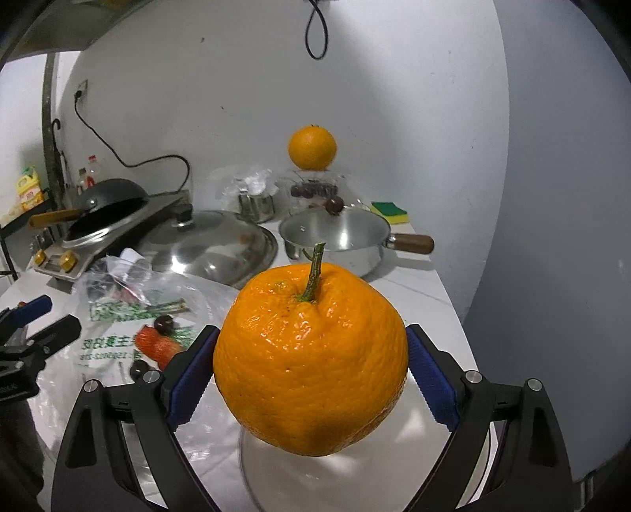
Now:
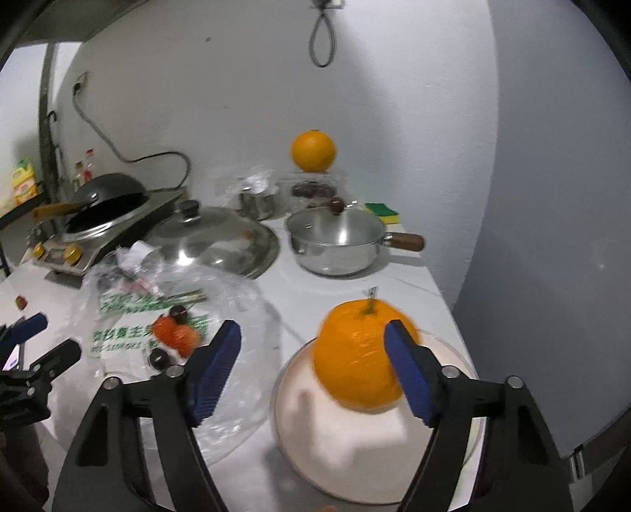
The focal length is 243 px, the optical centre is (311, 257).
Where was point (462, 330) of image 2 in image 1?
[475, 337]
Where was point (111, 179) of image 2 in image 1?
[111, 185]
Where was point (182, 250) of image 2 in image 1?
[174, 256]
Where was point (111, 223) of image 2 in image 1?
[109, 229]
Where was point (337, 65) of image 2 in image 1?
[333, 57]
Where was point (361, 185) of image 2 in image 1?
[365, 183]
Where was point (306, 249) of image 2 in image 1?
[300, 253]
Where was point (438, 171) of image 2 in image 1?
[448, 167]
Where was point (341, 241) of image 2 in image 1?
[341, 244]
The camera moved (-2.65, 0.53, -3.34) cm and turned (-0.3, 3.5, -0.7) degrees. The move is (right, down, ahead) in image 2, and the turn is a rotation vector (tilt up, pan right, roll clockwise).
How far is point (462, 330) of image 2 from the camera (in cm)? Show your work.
In image 1: (475, 337)
Lens distortion: too large to triangulate
Depth by eye ≈ 47.9 cm
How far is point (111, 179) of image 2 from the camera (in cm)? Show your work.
In image 1: (111, 185)
Lens distortion: too large to triangulate
Depth by eye ≈ 46.6 cm
